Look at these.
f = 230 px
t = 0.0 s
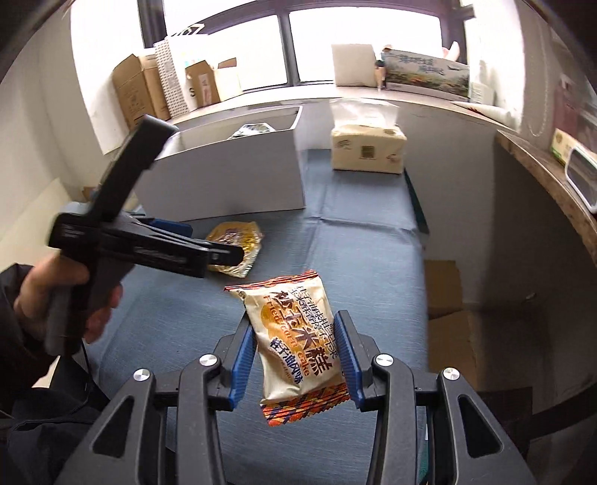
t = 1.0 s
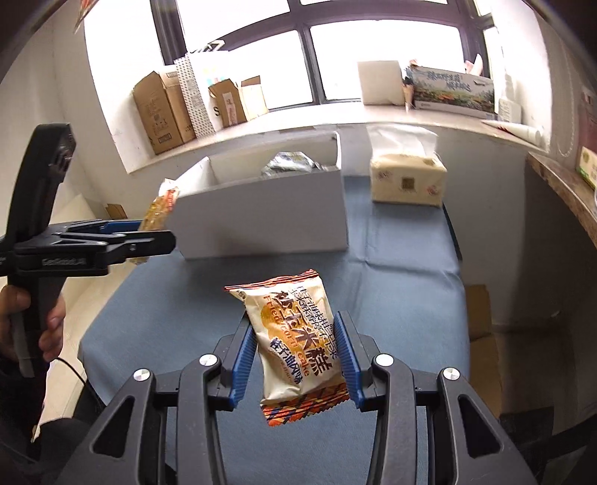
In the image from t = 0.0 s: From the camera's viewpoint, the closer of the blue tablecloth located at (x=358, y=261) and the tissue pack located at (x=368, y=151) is the blue tablecloth.
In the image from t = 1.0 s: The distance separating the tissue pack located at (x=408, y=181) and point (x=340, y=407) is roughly 34.5 cm.
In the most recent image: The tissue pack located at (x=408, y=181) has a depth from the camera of 33.7 cm.
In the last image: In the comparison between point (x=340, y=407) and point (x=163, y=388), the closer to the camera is point (x=163, y=388).
